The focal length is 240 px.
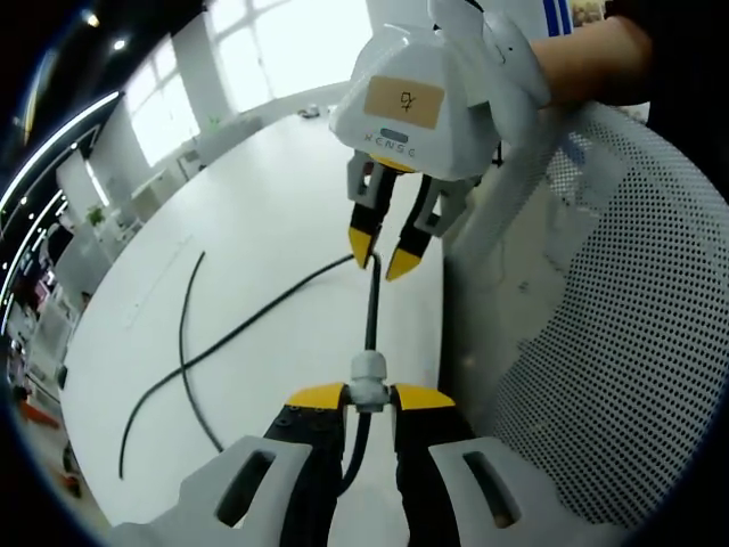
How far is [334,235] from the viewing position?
363mm

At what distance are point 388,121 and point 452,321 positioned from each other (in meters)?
0.226

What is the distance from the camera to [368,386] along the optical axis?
4.27 inches

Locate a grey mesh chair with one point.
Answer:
(615, 320)

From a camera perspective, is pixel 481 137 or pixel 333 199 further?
pixel 333 199

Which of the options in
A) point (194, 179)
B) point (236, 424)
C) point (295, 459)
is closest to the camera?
point (295, 459)

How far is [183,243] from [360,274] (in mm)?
489

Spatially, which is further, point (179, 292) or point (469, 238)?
point (179, 292)

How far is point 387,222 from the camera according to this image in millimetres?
362

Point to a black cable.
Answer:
[373,309]

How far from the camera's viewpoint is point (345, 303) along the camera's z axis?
0.275 m

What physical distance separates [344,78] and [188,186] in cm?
182.8

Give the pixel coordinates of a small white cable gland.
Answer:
(367, 382)

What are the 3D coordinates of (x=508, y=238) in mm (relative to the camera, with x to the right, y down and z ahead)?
(129, -35, 194)

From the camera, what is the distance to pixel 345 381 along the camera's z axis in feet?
0.698

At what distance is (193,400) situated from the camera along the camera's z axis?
20.8 cm

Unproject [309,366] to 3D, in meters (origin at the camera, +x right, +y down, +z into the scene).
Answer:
(-0.060, 0.091, 0.228)

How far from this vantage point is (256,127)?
2091 millimetres

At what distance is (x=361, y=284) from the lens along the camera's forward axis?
29.0 cm

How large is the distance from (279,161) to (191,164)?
2.735m
